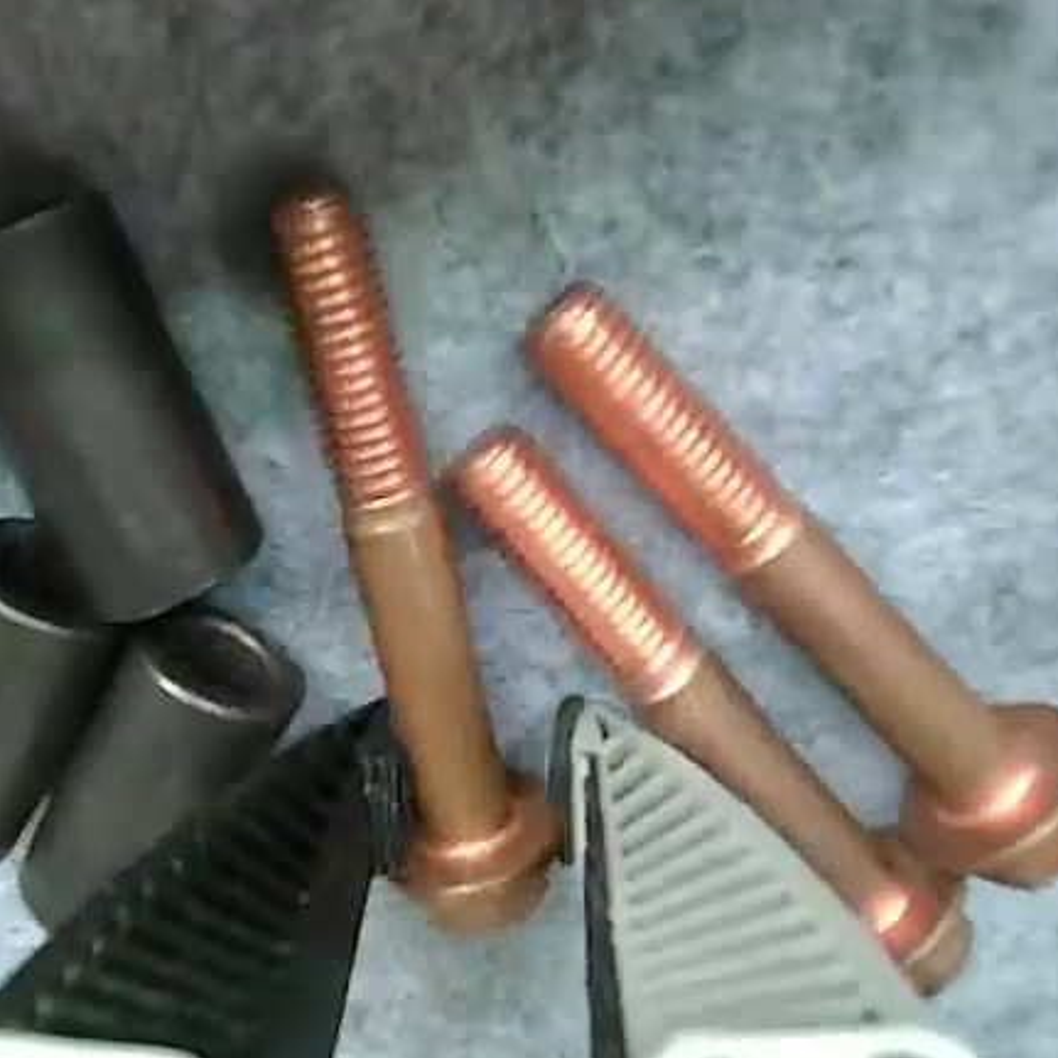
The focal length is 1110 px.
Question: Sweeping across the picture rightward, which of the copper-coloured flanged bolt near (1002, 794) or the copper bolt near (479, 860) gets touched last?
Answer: The copper-coloured flanged bolt

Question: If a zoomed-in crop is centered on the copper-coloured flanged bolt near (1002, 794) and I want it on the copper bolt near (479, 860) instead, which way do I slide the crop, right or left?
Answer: Left

